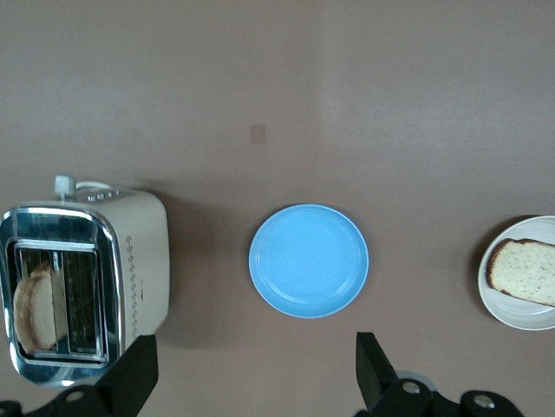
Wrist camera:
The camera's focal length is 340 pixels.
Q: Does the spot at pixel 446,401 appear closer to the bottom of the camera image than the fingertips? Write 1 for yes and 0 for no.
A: 1
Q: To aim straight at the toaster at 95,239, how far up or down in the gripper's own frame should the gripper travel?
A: up by 9mm
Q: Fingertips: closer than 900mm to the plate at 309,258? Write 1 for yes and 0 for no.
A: 1
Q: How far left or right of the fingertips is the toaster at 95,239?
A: left by 211mm
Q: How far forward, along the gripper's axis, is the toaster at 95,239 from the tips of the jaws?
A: around 237mm
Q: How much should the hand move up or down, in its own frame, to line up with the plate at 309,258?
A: down by 52mm
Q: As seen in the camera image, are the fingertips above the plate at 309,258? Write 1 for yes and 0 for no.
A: 0
